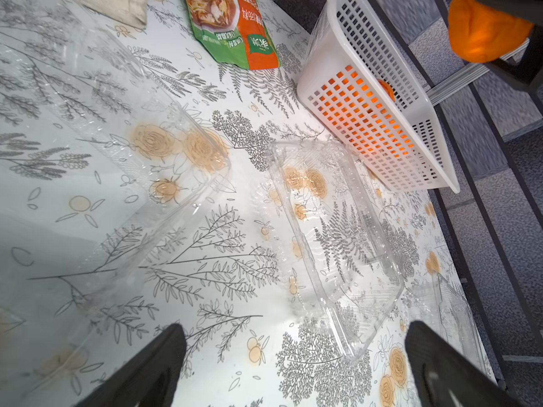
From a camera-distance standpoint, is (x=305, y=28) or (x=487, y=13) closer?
(x=487, y=13)

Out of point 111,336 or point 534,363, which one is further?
point 534,363

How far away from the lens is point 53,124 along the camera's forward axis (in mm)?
153

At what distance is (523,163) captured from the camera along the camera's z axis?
503 millimetres

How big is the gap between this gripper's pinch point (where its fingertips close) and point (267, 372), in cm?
10.9

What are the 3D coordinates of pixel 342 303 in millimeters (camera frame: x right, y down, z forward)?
(82, 106, 253)

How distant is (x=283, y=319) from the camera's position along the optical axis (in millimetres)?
201

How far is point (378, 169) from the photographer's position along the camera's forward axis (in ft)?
1.29

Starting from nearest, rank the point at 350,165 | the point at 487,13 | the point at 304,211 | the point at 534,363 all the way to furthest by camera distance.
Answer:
the point at 487,13 < the point at 304,211 < the point at 350,165 < the point at 534,363

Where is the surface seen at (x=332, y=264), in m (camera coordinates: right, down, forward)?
(0.073, 0.067, 0.264)

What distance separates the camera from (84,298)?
13.4 centimetres

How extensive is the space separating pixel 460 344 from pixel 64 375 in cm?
55.5

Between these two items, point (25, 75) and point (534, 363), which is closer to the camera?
point (25, 75)

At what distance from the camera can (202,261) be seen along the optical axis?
177 millimetres

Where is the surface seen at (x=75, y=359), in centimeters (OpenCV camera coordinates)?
(-9.7, 7.3, 12.5)

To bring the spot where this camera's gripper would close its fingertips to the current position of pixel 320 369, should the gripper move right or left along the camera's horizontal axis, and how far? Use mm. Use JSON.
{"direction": "right", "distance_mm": 36}

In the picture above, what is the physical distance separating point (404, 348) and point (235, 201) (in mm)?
291

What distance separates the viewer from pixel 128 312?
0.467ft

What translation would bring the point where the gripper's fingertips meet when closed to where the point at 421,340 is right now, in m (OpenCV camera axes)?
(0.045, -0.003, -0.016)

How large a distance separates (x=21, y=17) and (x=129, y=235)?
149 mm

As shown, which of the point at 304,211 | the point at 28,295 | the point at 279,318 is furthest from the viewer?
the point at 304,211

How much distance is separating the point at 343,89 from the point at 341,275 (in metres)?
0.22

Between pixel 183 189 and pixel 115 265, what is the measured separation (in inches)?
2.59

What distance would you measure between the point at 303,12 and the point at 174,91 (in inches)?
15.46

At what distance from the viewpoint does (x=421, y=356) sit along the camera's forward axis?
3.09 inches

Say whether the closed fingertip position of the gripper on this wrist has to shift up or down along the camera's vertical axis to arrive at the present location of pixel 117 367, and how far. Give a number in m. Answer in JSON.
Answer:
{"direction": "down", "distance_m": 0.033}

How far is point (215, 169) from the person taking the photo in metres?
0.21
